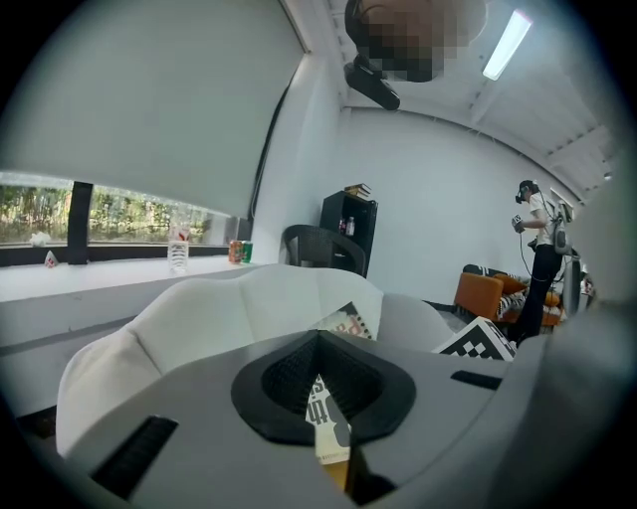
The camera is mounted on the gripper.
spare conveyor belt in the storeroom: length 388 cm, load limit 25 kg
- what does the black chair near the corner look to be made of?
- It looks like it's made of plastic.
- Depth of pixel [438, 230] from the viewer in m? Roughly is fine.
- 1.6 m or so.
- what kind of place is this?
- an indoor room, like an office or lab
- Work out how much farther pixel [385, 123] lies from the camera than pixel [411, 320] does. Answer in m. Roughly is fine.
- I'd say 1.3 m.
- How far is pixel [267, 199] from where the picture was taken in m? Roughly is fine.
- Somewhere near 1.0 m.
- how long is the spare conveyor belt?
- 388 cm
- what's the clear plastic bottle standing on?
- the white windowsill
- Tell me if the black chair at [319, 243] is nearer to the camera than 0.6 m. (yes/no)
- no
